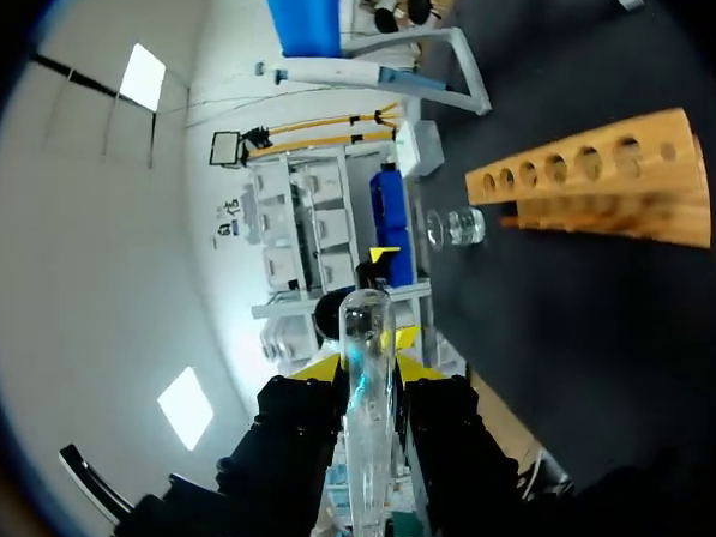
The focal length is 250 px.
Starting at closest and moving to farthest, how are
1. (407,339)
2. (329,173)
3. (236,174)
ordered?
(407,339), (329,173), (236,174)

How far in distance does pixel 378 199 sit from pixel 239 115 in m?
1.72

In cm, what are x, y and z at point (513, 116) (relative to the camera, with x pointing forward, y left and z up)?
(22.7, -19.1, 18.8)

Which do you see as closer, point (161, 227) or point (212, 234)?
point (161, 227)

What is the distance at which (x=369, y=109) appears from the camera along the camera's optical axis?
2118 mm

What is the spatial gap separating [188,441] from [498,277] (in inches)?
100.25

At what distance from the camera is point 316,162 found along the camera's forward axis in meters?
2.05

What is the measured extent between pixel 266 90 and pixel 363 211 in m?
1.69

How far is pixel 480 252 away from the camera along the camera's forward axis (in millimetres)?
405

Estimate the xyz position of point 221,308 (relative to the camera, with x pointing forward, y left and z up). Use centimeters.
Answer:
(240.7, 146.5, -43.2)

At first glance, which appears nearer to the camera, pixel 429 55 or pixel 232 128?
pixel 429 55

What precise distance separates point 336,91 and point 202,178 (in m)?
1.63

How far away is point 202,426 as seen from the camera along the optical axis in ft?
5.67

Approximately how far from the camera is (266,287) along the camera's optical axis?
93.98 inches

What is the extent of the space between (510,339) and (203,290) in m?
2.79

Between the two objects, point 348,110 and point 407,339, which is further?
point 348,110

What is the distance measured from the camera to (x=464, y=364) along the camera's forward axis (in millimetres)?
2081

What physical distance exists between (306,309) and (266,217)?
0.75 metres

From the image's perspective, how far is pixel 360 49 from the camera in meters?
0.25

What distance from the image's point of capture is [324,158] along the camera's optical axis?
2038mm

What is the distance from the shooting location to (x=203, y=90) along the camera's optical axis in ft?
6.47

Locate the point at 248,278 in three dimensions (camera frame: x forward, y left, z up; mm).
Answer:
(2365, 1090, -104)

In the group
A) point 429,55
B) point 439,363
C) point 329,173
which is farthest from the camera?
point 439,363
